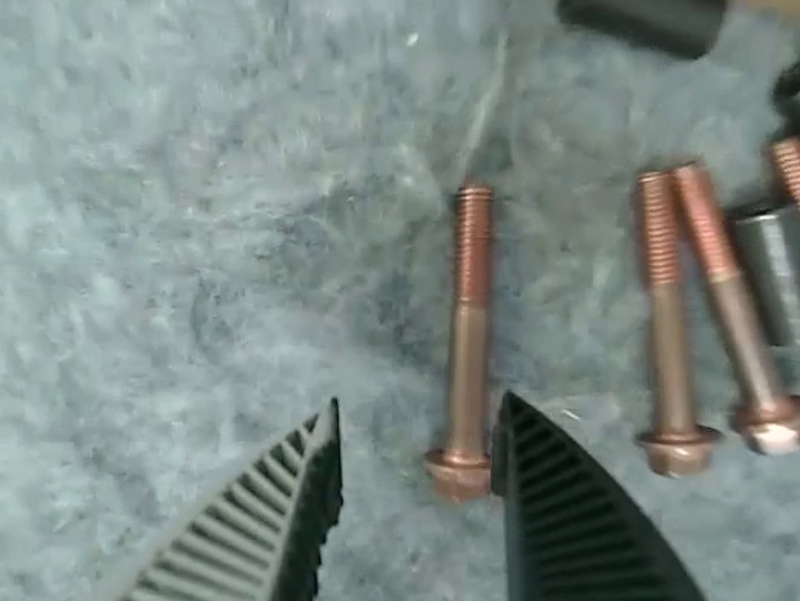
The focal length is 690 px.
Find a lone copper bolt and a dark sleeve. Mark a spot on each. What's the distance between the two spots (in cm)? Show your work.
Lone copper bolt: pixel (466, 328), depth: about 16.0 cm
Dark sleeve: pixel (777, 275), depth: about 16.4 cm
Difference in the image plane: about 7.4 cm
Depth difference = 16.4 - 16.0 = 0.4 cm
Total distance = sqrt(difference in the image plane^2 + depth difference^2) = sqrt(7.4^2 + 0.4^2) = 7.4 cm
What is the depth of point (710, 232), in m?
0.164
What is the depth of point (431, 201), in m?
0.162
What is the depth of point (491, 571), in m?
0.177
